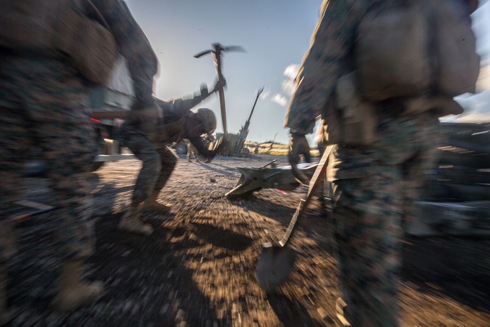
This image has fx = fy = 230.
the shovel distance to camera ... 1.273 m
the equipment pouch at [86, 45] distance to camera ... 0.862 m
the combat boot at [75, 288] distance to camera ... 0.954 m
the spot at [477, 176] distance to camera ... 1.795 m
the spot at [142, 92] distance to camera ... 1.571 m
the spot at [67, 187] distance to camera ... 0.893 m
